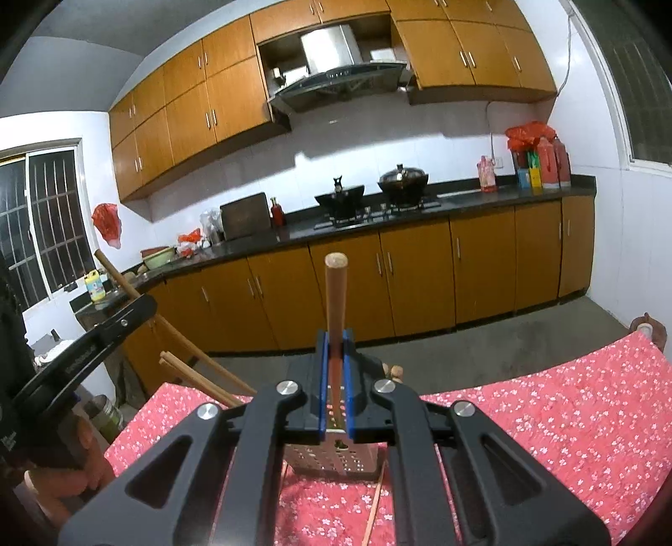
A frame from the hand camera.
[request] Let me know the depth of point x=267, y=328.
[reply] Its depth is about 1.59 m.
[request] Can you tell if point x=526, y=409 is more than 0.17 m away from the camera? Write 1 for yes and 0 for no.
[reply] 1
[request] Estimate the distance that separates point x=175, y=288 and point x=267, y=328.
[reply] 0.75 m or so.
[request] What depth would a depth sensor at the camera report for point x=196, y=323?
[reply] About 1.67 m.
